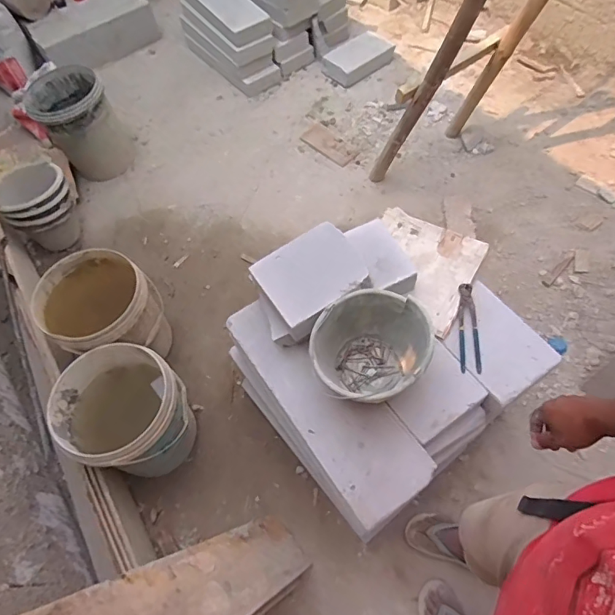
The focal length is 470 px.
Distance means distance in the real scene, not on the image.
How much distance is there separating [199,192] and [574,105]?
1735 mm

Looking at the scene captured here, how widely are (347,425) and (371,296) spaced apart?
29.1 centimetres

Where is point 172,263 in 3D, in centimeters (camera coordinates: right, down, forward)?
(-52.8, -17.4, 182.5)

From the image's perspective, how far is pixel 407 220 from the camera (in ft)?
4.198

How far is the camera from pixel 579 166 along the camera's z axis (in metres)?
1.878

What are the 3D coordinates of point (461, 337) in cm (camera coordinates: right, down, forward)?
(36.8, 7.1, 110.3)

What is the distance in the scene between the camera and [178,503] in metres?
1.399

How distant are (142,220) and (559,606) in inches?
73.70

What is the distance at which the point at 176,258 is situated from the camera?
183.9cm

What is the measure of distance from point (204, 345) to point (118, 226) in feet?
2.266

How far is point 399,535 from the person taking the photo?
1.279m

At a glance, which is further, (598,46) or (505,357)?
(598,46)

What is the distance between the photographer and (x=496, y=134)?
200.8cm

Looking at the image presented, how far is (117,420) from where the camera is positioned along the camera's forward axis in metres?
1.330

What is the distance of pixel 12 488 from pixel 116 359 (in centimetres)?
39.4

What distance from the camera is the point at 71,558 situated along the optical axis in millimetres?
1230

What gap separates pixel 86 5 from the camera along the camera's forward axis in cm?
231.5

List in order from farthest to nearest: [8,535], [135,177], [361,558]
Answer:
[135,177]
[361,558]
[8,535]

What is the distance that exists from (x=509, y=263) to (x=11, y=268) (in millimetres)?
1814

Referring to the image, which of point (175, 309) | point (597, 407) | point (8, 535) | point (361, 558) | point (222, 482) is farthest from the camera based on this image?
point (175, 309)

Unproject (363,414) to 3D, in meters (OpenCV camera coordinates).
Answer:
(0.127, 0.243, 1.057)

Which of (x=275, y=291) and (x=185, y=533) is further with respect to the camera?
(x=185, y=533)

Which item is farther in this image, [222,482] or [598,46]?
[598,46]
